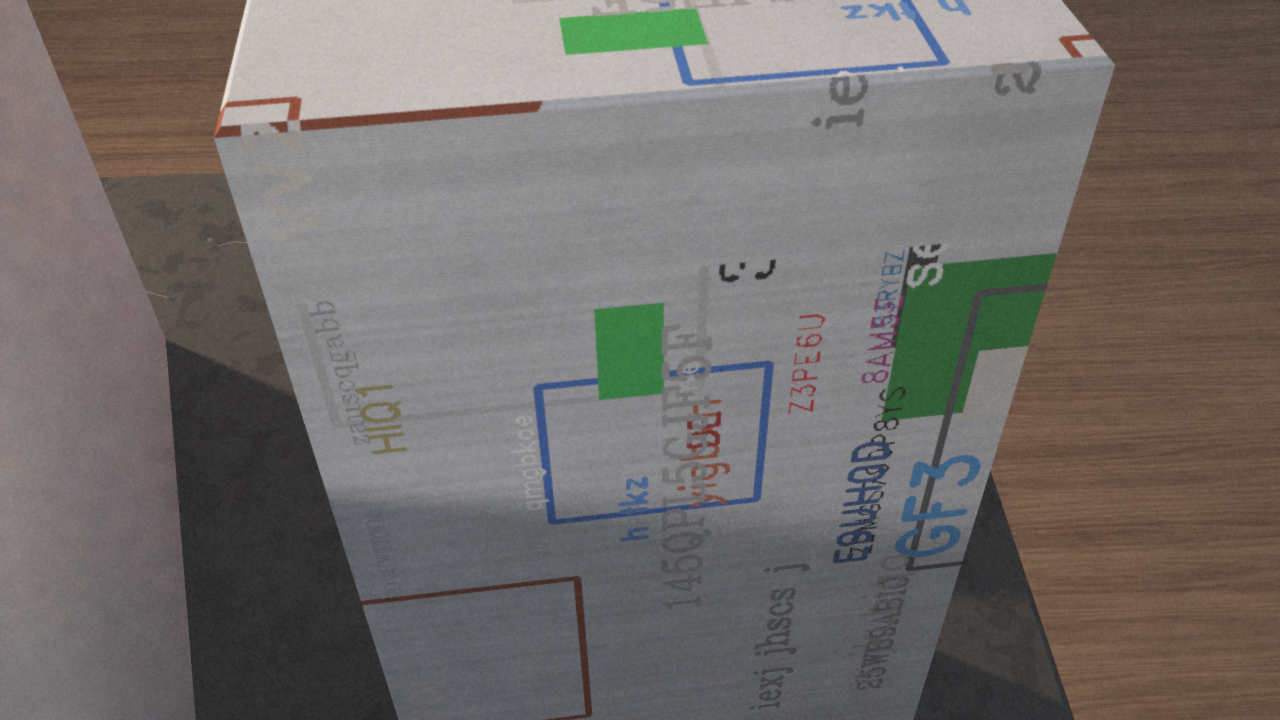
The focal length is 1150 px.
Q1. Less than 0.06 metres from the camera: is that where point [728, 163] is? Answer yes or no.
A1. no

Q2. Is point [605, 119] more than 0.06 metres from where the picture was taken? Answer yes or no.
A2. yes

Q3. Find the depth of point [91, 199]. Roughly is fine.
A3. 0.28 metres

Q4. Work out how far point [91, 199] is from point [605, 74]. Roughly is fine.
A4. 0.20 metres

